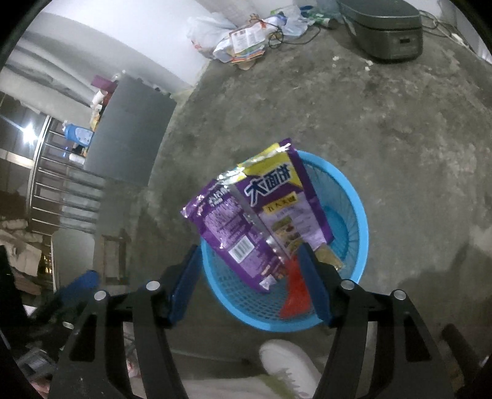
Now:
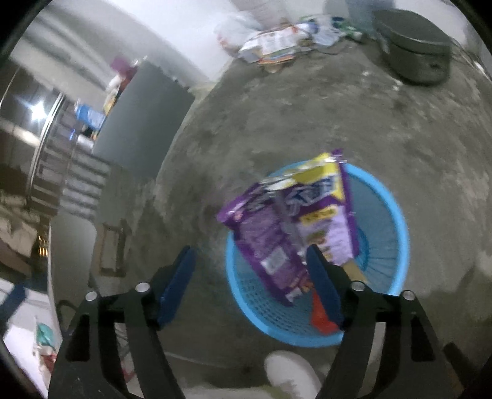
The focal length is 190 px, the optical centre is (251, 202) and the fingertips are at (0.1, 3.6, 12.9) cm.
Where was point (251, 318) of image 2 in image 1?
[229, 307]
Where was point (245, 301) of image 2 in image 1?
[221, 291]
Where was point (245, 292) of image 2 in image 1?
[221, 283]
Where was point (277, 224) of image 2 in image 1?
[239, 215]
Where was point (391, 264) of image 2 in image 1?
[357, 246]
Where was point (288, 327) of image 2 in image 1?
[262, 313]
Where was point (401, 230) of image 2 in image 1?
[357, 210]
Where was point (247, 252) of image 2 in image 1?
[214, 244]
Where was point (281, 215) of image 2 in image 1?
[242, 207]
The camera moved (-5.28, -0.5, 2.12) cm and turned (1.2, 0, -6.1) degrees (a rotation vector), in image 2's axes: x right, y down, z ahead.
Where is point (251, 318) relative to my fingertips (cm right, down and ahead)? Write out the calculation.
Same point in image 1: (229, 307)
Lens distortion: too large to triangulate
Estimated depth ≈ 22.5 cm
Right of the camera ≈ 0.1 cm
Down from the camera ≈ 15.9 cm
Offset = (right, down, depth) - fingertips = (0.1, 15.9, 22.5) - (0.1, 3.6, 12.9) = (0.0, 12.3, 9.6) cm
Between the fingers? no
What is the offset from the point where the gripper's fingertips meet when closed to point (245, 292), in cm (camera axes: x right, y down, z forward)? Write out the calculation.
Same point in image 1: (221, 283)
Lens distortion: too large to triangulate
Estimated depth ≈ 25.7 cm
Right of the camera ≈ -0.9 cm
Down from the camera ≈ 13.3 cm
Offset = (right, down, depth) - fingertips = (-0.9, 13.3, 25.7) - (0.1, 3.6, 12.9) = (-1.0, 9.7, 12.8) cm
Between the fingers? no
